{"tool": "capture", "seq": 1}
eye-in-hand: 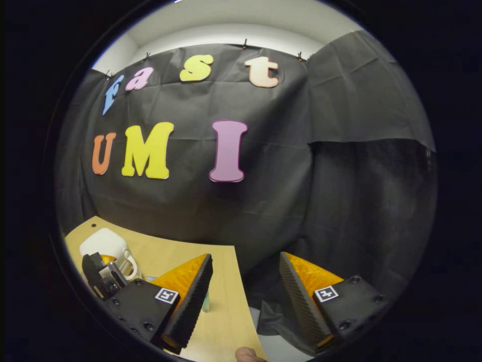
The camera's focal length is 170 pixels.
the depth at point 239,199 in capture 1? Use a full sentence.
From where the picture was taken, point 239,199 in capture 1 is about 84.6 centimetres away.

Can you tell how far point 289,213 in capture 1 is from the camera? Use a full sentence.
Measured from the camera, point 289,213 in capture 1 is 89.2 centimetres away.

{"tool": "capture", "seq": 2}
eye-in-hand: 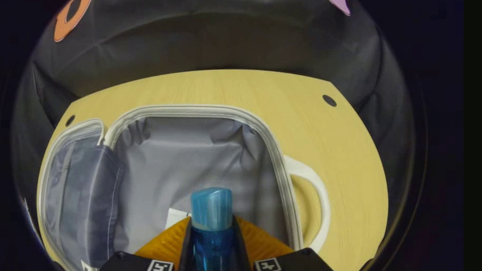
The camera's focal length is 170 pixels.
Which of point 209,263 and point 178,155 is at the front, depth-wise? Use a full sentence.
Comparing how far point 209,263 and point 178,155 are from the camera, the nearer is point 209,263.

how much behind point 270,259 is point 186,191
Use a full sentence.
Subtracting the depth of point 270,259 from that of point 186,191 gives 15.9 centimetres.

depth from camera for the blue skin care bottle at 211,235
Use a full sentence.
The camera is separated from the blue skin care bottle at 211,235 by 10.6 centimetres.

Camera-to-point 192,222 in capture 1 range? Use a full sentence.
From where the picture was taken, point 192,222 in capture 1 is about 82.9 centimetres away.

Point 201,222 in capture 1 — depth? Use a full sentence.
Relative to the camera, point 201,222 in capture 1 sits at a depth of 83.3 centimetres.

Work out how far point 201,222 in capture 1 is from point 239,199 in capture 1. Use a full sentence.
From point 201,222 in capture 1 to point 239,199 in capture 1 it is 24.8 centimetres.

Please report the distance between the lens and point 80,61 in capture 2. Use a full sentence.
The camera sees point 80,61 in capture 2 at a depth of 28.2 centimetres.

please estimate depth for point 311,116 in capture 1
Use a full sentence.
The camera sees point 311,116 in capture 1 at a depth of 85.6 centimetres.

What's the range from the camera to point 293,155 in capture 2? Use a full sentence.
The range from the camera to point 293,155 in capture 2 is 30.6 centimetres.

